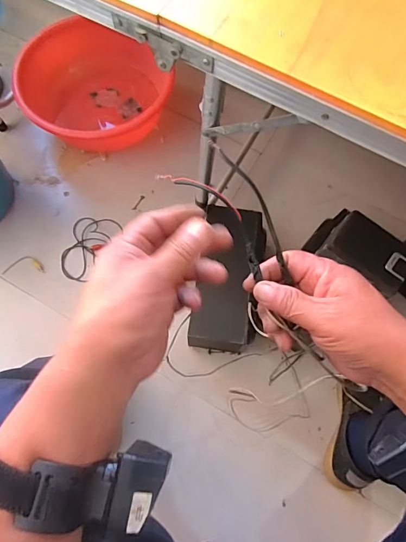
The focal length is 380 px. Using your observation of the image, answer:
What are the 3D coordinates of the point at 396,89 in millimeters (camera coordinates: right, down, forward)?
(191, -179, 375)

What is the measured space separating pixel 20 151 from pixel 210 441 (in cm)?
81.6

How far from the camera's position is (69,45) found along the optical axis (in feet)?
3.116

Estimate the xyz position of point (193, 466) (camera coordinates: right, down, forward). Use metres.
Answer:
(-0.018, 0.379, 0.735)

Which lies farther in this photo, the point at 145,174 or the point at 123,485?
the point at 145,174

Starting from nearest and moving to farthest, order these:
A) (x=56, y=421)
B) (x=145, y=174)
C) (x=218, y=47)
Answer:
(x=56, y=421)
(x=218, y=47)
(x=145, y=174)

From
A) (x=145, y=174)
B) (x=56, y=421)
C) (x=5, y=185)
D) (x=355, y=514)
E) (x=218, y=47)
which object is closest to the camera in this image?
(x=56, y=421)

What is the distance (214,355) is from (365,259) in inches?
14.21

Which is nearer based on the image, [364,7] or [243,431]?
[364,7]

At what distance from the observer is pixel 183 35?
15.56 inches

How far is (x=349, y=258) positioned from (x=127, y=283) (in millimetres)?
506

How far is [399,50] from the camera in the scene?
0.394 m

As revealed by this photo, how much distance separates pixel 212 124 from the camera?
1.729 ft

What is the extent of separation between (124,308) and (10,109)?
0.935 meters

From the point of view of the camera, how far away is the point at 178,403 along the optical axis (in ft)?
2.495

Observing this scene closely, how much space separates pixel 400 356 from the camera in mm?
262

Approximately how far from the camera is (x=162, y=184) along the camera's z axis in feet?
3.051

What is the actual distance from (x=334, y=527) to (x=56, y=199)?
886mm

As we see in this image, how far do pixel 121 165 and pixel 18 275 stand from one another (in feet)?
1.175

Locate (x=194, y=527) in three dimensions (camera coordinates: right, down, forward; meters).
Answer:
(-0.016, 0.474, 0.702)

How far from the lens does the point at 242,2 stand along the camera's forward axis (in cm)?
39.7

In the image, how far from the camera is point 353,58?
1.266 ft

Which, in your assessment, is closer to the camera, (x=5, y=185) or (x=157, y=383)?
(x=157, y=383)
